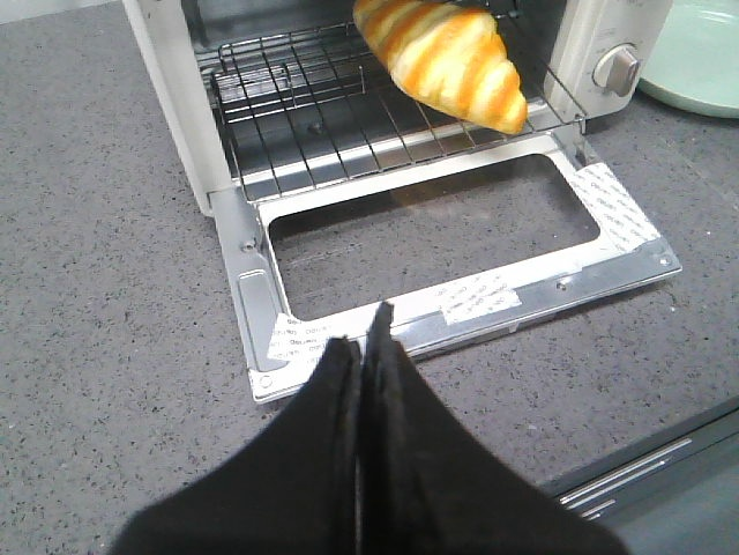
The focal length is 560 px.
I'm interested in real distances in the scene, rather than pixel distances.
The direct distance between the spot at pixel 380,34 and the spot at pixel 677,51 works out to 0.344 m.
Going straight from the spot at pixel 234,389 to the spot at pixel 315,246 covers 0.122 m.
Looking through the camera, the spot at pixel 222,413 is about 0.353 m away.
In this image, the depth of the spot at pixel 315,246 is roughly 0.430 m.
